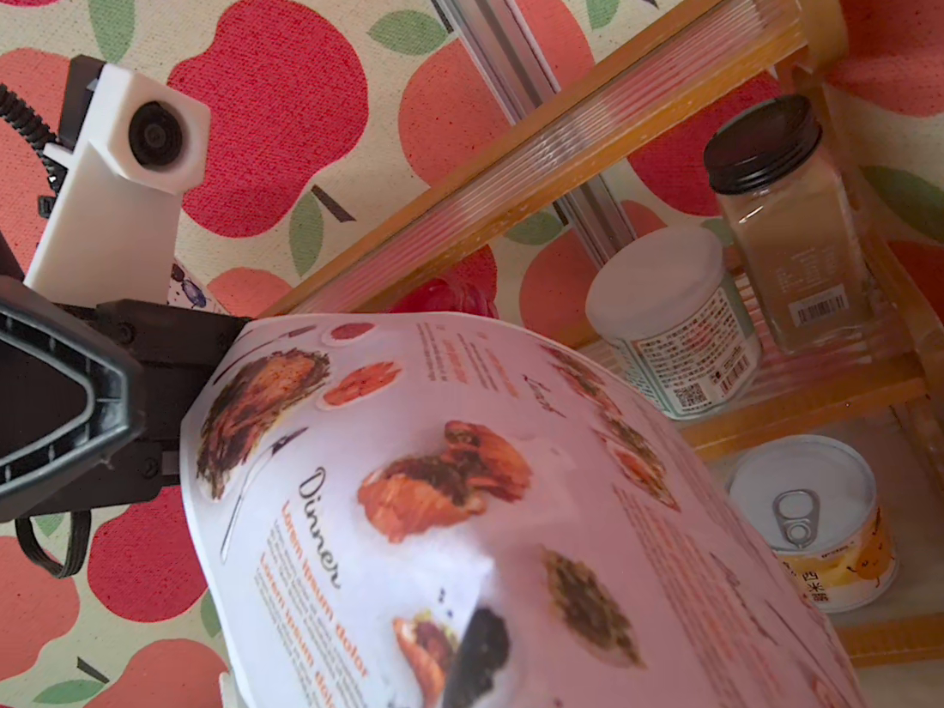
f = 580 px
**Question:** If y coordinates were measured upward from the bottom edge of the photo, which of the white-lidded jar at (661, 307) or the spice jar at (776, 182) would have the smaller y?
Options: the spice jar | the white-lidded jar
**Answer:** the white-lidded jar

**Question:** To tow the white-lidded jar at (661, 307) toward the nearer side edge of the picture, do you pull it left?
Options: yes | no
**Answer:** no

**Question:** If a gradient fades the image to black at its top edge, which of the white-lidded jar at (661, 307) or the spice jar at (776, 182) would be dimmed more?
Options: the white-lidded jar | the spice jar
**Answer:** the spice jar

